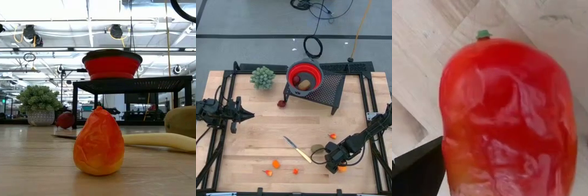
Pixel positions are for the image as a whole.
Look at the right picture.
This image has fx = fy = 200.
wrist cam up-down from the tool axis to the long orange-red fruit @ column 508, row 126:
Up: 1.0 inches
end effector lateral offset to the long orange-red fruit @ column 508, row 126:
Left: 0.3 inches
